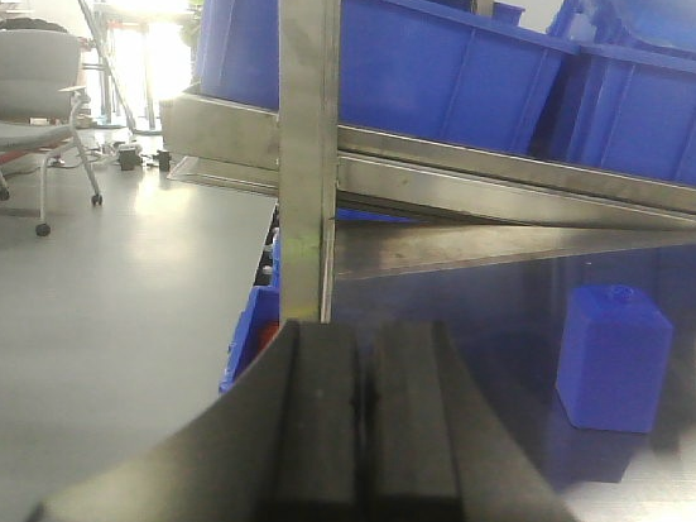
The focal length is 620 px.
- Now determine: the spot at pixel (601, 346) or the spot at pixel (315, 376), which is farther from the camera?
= spot at pixel (601, 346)
